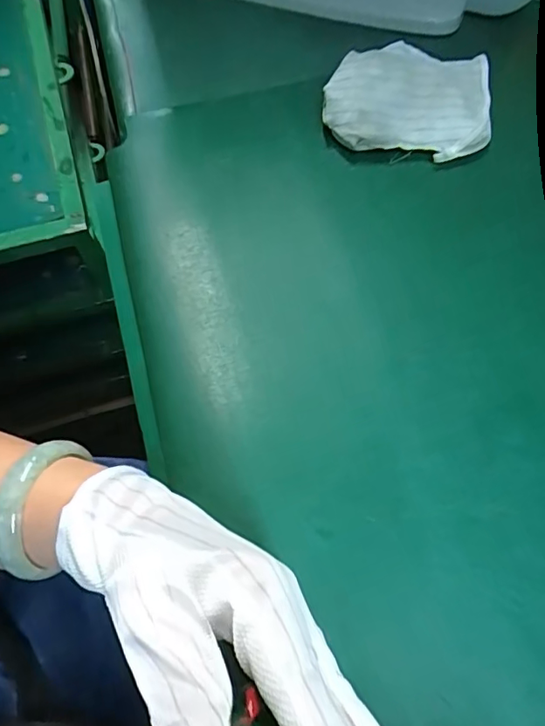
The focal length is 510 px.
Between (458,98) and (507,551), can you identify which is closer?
(507,551)

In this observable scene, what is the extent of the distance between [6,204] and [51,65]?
201mm

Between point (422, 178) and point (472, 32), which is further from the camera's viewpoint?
point (472, 32)

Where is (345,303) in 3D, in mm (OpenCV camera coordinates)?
(47, -39, 329)

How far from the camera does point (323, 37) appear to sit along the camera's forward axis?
1.416 ft

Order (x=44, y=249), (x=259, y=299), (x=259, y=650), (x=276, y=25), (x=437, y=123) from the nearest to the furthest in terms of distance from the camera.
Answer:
(x=259, y=650) < (x=259, y=299) < (x=437, y=123) < (x=276, y=25) < (x=44, y=249)

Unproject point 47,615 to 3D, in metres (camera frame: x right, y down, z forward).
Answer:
(-0.139, 0.156, 0.315)

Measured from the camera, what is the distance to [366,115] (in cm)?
37.0

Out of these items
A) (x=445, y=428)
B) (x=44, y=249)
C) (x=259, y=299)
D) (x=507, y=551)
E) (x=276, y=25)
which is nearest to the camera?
(x=507, y=551)

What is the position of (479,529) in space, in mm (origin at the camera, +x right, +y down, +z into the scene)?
(111, 89, 274)

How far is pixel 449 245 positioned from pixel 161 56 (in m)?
0.303

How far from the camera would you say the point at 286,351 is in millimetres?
315

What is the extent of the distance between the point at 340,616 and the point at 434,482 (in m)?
0.087

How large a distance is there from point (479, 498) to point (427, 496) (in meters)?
0.029

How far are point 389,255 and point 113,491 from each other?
23.1cm

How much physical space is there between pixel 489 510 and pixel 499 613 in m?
0.051

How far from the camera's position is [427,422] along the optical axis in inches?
11.73

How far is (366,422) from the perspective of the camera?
29.6 centimetres

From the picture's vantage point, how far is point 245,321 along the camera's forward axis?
12.73 inches

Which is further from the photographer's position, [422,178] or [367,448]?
[422,178]

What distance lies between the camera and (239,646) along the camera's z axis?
0.578ft

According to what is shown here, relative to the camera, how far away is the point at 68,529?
22.9cm

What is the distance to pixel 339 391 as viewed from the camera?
305mm
